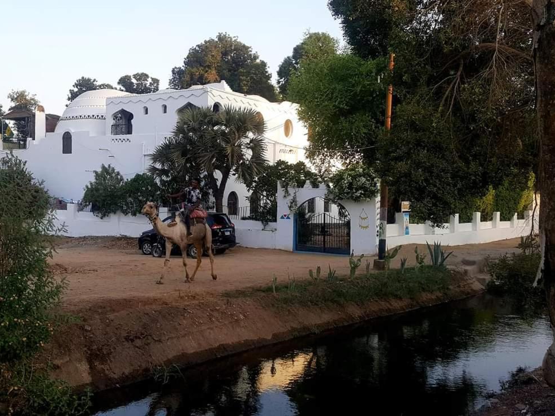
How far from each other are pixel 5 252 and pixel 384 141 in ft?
36.1

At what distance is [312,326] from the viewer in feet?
44.0

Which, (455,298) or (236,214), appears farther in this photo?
(236,214)

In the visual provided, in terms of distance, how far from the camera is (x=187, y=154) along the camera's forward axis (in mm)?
25147

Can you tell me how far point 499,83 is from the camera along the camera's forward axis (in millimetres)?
12661

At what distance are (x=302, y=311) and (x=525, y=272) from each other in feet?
16.4

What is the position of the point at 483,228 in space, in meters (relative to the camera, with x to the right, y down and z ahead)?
(10.78, 1.05, 31.44)

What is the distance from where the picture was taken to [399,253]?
74.4 ft

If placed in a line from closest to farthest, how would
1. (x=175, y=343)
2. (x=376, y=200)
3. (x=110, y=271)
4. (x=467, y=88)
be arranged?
(x=175, y=343) → (x=467, y=88) → (x=110, y=271) → (x=376, y=200)

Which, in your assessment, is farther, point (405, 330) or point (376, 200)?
point (376, 200)

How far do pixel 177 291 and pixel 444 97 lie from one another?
7.43m

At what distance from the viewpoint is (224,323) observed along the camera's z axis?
11.9 m

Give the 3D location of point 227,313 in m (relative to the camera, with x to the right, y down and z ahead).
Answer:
(-1.01, 2.16, 12.17)

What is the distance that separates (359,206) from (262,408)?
1454cm

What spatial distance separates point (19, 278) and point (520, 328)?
11313 millimetres

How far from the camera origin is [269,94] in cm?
5806

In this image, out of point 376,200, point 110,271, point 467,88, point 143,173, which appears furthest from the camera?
point 143,173

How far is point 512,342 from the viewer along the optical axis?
1267 centimetres

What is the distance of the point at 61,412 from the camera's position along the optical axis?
7404 mm

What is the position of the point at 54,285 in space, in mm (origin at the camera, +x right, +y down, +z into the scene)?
(-2896, 1001, 7717)

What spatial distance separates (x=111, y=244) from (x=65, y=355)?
18687 millimetres

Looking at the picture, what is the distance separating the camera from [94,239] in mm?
29052

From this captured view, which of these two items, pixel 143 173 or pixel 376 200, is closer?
pixel 376 200
